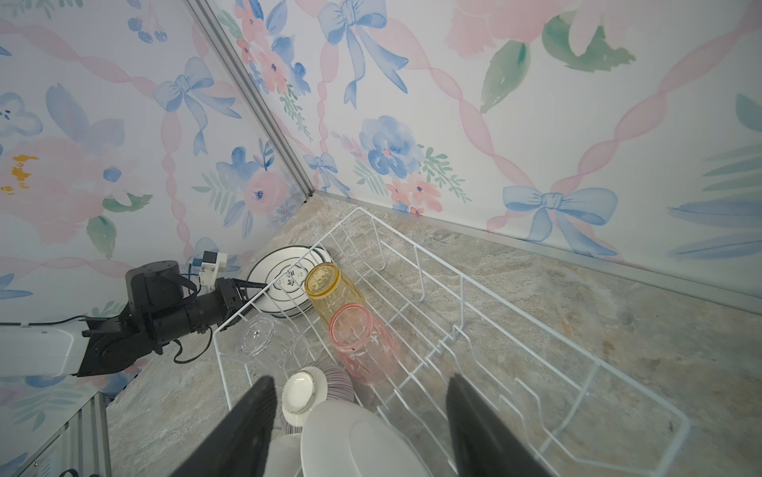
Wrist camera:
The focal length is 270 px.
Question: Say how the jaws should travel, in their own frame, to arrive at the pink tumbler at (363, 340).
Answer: 0.6 cm right, 16.8 cm down and 18.2 cm forward

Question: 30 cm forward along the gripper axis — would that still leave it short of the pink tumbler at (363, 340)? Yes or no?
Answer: No

